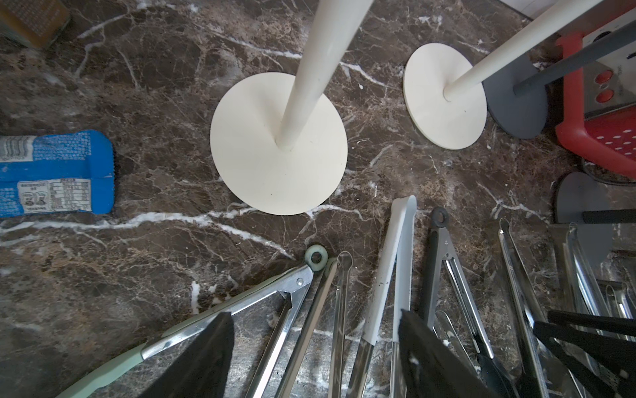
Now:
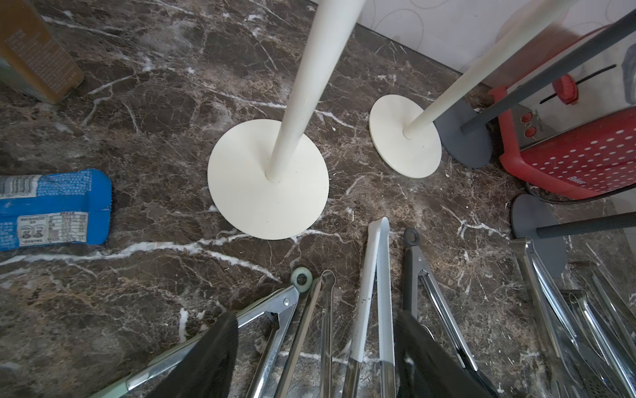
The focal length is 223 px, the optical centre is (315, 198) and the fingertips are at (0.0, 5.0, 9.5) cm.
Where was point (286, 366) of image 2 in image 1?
[298, 342]
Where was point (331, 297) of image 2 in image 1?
[347, 277]
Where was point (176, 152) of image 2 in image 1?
[180, 112]
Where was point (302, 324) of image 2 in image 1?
[316, 302]
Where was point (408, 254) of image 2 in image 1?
[434, 236]
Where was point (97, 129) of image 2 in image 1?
[92, 83]
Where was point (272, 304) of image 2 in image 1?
[285, 283]
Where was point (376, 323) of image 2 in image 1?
[391, 304]
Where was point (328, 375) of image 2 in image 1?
[340, 351]
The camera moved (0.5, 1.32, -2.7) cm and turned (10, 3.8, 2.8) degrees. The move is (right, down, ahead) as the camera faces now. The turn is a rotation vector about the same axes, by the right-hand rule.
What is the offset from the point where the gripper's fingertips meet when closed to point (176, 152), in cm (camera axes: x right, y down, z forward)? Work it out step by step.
In image 1: (180, 112)
Lens distortion: small
With the camera's turn undone = (180, 112) rotated by (-10, -3.8, -2.8) degrees = (163, 158)
Parallax in x = 163 − 176 = -13 px
Pixels from centre = 163 − 315 = -152 px
Depth = (focal length × move right − pixels from centre × move ahead) ÷ parallax = (223 × 0.5 − (-152) × (-2.7)) ÷ (-13) = (111.5 − 410.4) ÷ (-13) = -298.9 ÷ (-13) = 23.0 cm
Right of the camera ≈ -14.4 cm
Down from the camera ≈ -4.4 cm
Offset = (right, down, depth) − fingertips = (-14.4, -4.4, 23.0) − (0.0, 5.0, 9.5) = (-14.4, -9.4, 13.5) cm
Is that point where the fingertips would close? no
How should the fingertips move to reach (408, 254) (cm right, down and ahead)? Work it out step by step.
In image 1: (434, 236)
Lens distortion: small, but non-square pixels can throw off triangulation
Estimated depth ≈ 28.2 cm
Right of the camera ≈ 11.8 cm
Down from the camera ≈ 6.7 cm
Offset = (right, down, depth) − fingertips = (11.8, 6.7, 28.2) − (0.0, 5.0, 9.5) = (11.8, 1.7, 18.7) cm
Is that point where the fingertips would close? no
